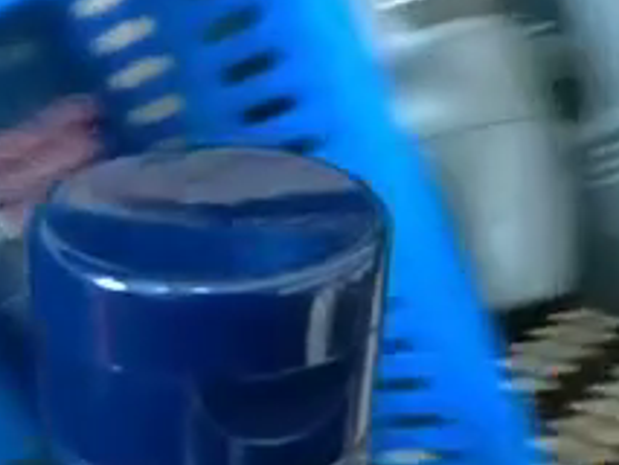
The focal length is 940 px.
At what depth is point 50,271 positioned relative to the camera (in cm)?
6.8

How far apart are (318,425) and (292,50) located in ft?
0.264

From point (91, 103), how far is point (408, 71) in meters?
0.055

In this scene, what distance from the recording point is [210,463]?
0.220 ft

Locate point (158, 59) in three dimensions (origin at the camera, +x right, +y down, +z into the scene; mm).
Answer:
(-25, -29, 156)

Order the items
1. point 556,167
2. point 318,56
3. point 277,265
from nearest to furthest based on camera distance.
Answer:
point 277,265 → point 318,56 → point 556,167

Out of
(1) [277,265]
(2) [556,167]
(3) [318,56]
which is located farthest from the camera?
(2) [556,167]

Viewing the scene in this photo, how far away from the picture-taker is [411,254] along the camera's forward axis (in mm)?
144

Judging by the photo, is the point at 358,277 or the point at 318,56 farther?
the point at 318,56

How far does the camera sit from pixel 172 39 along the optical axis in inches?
6.02

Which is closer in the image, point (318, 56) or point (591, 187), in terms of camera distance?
point (318, 56)

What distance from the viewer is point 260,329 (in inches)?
2.54

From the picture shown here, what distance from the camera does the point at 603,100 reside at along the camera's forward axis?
0.193 m

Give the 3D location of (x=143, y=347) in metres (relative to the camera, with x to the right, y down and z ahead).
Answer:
(-0.012, 0.008, 0.065)

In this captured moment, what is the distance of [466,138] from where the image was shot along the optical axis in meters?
0.171

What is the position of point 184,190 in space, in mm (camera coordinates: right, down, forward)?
(-10, -3, 77)

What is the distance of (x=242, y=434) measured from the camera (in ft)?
0.219

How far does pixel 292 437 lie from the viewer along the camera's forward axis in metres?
0.069

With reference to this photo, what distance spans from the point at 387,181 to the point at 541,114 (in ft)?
0.176

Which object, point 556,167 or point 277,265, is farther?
point 556,167

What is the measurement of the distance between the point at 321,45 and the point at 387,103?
0.50 inches

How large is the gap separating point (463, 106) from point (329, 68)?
4.1cm

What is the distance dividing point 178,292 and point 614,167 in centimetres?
14.7
